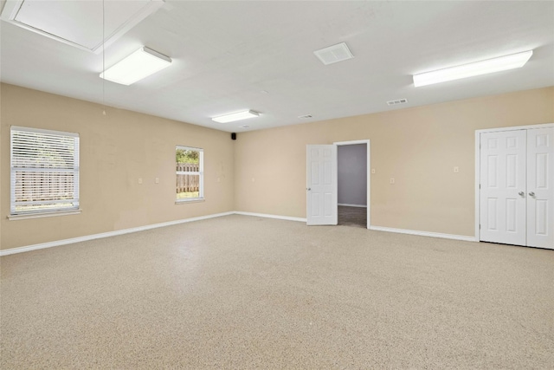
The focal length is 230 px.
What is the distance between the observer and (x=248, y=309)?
2.14 metres

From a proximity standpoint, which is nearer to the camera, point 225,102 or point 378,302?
point 378,302

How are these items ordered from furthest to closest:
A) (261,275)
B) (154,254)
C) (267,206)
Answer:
(267,206) → (154,254) → (261,275)

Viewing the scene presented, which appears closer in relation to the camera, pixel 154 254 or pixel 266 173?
pixel 154 254

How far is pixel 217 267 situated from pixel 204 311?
1054mm

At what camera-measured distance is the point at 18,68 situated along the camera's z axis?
313 cm

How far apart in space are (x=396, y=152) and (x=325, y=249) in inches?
114

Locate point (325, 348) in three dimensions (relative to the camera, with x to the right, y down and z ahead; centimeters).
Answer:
(35, 117, 165)

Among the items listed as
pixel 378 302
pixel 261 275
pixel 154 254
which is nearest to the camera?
pixel 378 302

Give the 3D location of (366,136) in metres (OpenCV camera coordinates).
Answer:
(2.15, -1.17, 5.54)

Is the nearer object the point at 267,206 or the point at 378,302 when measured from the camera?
the point at 378,302

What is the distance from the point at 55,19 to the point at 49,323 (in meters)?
2.62

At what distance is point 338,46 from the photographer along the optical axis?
258 cm

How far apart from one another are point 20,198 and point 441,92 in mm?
7342

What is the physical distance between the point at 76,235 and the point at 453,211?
7319mm

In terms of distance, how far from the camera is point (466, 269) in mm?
3064

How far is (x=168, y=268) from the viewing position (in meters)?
3.12

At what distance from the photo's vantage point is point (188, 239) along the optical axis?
4.56 m

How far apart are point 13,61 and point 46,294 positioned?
2908mm

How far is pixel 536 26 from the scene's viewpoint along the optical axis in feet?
7.48

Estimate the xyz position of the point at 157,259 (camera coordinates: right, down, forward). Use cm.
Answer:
(-179, 112, 346)

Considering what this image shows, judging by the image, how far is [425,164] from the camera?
4848 mm

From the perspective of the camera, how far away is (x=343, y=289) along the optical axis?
8.27ft
